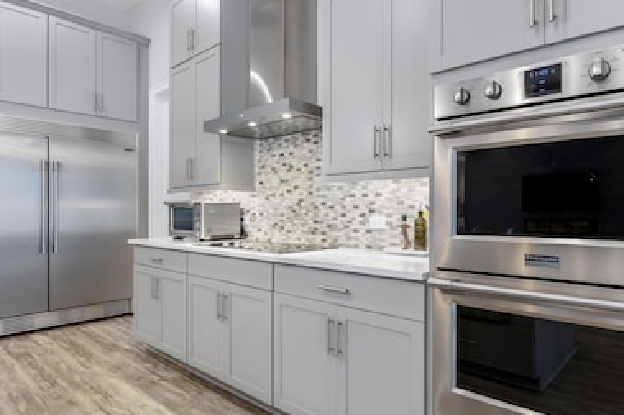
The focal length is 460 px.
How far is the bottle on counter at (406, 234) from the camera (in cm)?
259.0
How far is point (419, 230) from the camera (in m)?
2.48
